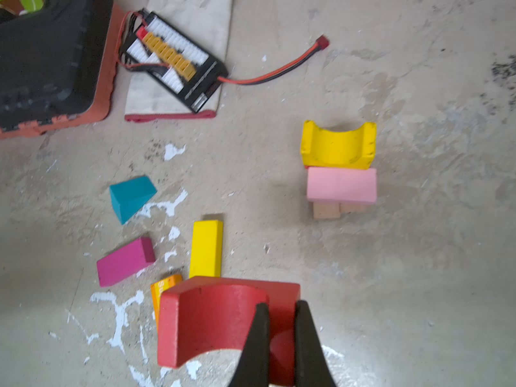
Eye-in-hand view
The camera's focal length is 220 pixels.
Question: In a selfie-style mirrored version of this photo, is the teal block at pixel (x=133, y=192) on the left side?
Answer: No

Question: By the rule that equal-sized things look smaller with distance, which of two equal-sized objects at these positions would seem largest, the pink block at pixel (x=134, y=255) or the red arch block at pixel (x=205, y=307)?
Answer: The red arch block

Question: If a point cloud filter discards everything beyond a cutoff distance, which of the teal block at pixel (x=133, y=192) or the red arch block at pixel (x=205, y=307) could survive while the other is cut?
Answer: The red arch block

